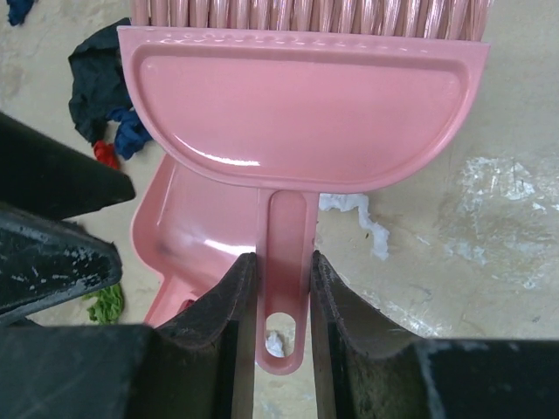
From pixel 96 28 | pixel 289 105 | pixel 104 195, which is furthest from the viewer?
pixel 96 28

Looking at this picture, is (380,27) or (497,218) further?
(497,218)

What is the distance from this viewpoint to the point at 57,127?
1.517ft

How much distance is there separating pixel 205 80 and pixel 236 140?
0.072ft

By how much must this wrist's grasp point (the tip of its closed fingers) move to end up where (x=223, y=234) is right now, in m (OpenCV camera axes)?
(-0.054, -0.005, 0.209)

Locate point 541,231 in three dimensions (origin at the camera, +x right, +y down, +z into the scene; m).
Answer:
(0.173, 0.015, 0.244)

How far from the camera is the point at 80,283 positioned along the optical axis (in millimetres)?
113

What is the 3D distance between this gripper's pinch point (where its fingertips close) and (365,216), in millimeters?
156

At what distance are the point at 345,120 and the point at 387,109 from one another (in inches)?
0.54

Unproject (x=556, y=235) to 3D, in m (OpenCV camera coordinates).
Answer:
(0.181, 0.017, 0.240)

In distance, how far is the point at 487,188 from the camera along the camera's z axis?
0.26 meters

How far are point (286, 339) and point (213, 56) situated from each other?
0.26 metres

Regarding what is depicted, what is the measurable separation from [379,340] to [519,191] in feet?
0.76

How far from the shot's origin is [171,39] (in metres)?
0.12

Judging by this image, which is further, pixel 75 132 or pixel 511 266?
pixel 75 132

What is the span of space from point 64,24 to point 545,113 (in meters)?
0.50

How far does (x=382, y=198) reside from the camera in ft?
0.95

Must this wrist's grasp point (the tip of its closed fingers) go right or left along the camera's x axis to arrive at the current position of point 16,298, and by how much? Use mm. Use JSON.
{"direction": "left", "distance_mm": 76}

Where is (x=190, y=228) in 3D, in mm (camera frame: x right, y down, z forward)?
(-87, 18, 374)

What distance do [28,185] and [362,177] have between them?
15.1 cm

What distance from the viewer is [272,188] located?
0.443ft

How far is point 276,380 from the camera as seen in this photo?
0.33 meters

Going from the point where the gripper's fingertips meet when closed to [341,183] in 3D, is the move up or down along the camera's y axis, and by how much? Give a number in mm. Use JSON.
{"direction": "up", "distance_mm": 37}

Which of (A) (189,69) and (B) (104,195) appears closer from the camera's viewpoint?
(A) (189,69)

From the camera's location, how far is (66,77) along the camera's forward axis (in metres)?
0.45

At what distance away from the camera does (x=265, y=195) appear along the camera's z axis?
13.7 cm

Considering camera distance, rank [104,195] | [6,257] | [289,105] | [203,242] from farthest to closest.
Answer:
[203,242]
[104,195]
[289,105]
[6,257]
